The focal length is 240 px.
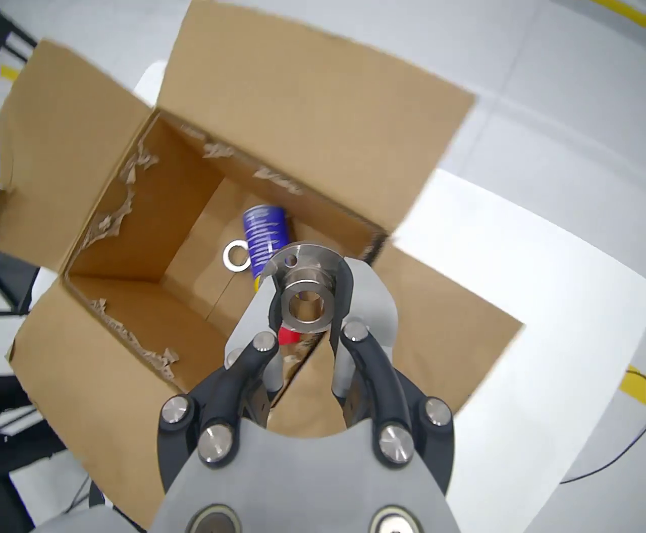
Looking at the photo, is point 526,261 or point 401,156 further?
point 526,261

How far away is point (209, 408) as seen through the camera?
6.3cm

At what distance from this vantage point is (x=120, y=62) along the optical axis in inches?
48.73

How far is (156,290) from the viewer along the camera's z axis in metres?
0.394

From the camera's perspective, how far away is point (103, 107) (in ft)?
0.809

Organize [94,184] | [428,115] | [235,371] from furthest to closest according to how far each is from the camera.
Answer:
1. [94,184]
2. [428,115]
3. [235,371]

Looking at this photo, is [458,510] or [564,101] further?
[564,101]

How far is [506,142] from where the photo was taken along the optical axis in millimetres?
976

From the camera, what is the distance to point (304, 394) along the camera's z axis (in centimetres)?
21.5

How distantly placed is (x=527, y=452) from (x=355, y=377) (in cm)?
42.3

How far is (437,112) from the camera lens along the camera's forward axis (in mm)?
193

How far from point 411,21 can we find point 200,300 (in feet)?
5.133

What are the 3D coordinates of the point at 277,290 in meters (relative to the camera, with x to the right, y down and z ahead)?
(-0.020, 0.014, 0.114)

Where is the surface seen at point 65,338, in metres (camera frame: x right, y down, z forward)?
(-0.283, 0.086, 0.254)

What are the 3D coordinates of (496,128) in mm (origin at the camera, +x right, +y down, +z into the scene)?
(745, -558, 990)

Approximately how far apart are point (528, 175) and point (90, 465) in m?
1.397

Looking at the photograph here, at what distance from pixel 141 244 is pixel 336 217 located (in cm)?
29.7

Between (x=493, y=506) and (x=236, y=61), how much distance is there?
2.087ft

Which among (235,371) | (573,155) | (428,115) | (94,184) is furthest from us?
(573,155)

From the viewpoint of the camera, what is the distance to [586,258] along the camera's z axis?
12.92 inches

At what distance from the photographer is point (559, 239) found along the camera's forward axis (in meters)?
0.337

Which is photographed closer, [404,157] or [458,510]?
[404,157]

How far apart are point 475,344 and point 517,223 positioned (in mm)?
259
